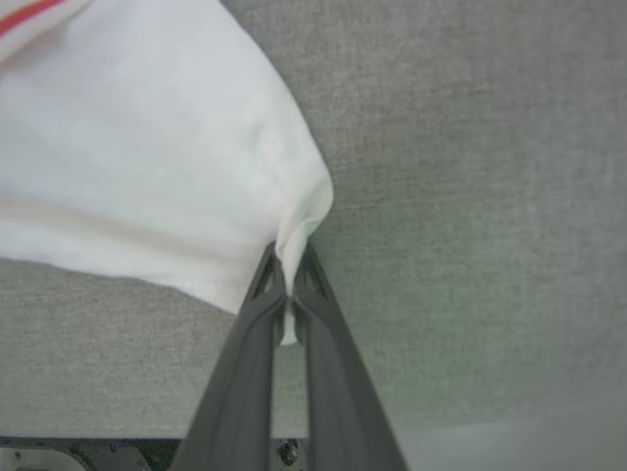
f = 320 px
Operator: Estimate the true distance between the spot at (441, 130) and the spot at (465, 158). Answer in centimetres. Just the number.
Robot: 1.2
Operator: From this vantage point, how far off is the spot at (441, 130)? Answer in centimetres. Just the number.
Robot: 10.4
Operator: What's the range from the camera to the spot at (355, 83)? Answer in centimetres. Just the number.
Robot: 9.9
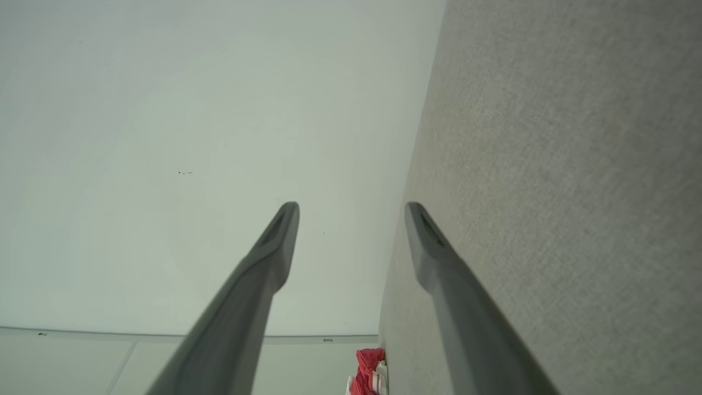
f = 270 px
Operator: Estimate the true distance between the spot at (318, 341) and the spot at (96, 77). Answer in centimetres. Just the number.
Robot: 115.0
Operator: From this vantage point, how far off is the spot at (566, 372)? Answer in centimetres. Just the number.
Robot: 14.0
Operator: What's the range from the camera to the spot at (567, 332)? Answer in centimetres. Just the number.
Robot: 13.9
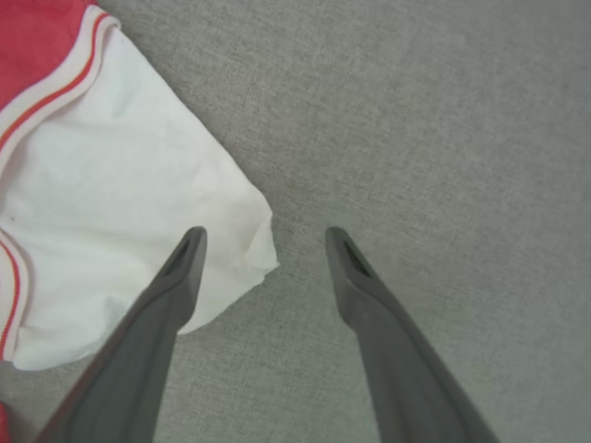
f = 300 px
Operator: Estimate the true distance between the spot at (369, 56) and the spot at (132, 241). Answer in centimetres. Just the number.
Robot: 14.1
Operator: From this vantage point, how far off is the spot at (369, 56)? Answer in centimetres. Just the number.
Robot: 14.7
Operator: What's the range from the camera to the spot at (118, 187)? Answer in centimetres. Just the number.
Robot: 12.2
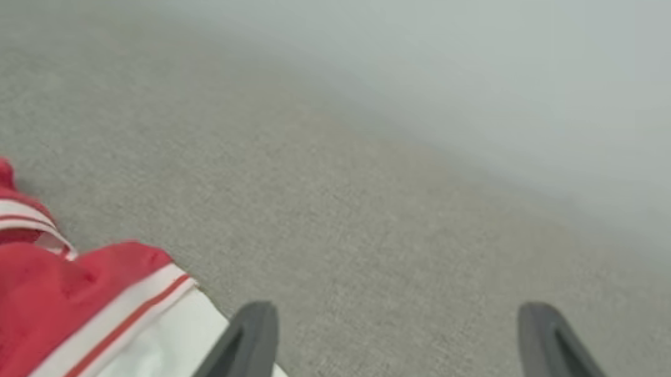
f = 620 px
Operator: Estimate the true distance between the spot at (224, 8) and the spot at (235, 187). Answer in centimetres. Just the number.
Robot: 33.9
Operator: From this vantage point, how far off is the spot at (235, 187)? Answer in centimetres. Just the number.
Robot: 36.8
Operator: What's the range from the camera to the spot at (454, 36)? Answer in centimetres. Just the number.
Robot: 53.1
